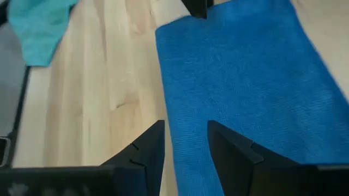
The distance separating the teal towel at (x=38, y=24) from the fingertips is 430 mm.
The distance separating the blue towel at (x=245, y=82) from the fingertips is 84 mm.
